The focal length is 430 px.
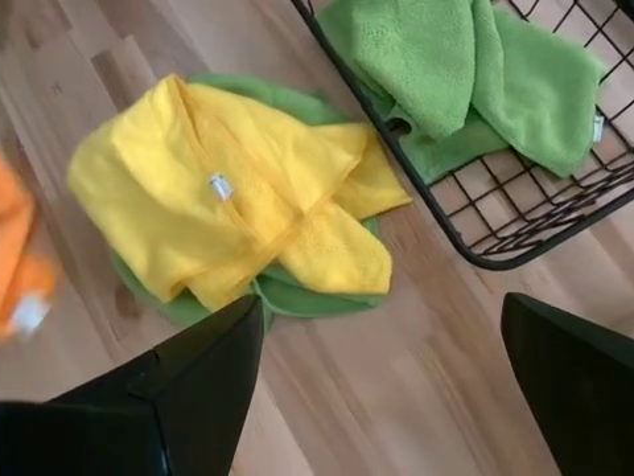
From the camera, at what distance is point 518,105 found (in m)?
0.318

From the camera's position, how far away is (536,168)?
0.329m

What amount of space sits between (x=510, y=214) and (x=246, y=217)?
20.0cm

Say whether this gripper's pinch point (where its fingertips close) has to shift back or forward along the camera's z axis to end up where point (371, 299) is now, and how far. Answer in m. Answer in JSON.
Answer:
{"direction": "forward", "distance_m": 0.213}

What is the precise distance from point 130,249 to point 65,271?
0.306ft

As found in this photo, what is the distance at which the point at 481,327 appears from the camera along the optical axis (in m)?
0.308

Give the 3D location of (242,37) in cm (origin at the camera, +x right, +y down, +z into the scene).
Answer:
(-6.7, -18.3, 39.7)

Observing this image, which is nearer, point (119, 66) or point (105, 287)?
point (105, 287)

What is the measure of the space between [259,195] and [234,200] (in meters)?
0.017

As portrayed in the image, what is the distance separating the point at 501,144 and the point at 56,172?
0.377 meters

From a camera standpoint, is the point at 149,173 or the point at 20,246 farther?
the point at 20,246

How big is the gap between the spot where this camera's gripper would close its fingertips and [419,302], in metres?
0.221

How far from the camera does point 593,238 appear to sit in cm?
31.1

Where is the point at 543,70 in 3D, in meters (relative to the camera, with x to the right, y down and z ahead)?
(0.176, -0.130, 0.322)

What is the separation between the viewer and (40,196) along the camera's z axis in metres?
0.388

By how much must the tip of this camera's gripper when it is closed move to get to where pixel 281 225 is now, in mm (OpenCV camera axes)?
(-41, -27, 184)

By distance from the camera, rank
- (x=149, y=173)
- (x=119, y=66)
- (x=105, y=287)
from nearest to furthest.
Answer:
(x=149, y=173)
(x=105, y=287)
(x=119, y=66)

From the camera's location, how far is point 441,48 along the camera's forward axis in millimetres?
300

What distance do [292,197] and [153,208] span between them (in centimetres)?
9.5

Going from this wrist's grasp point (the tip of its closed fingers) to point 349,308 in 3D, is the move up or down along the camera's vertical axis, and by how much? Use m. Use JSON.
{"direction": "down", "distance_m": 0.034}

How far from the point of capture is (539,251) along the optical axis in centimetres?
19.6

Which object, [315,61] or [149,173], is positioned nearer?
[149,173]

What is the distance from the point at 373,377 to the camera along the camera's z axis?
0.312 meters

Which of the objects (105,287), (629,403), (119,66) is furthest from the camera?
(119,66)

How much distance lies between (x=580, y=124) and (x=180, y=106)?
293mm

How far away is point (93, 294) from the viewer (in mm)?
360

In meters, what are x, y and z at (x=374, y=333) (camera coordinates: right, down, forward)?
(0.043, 0.071, 0.319)
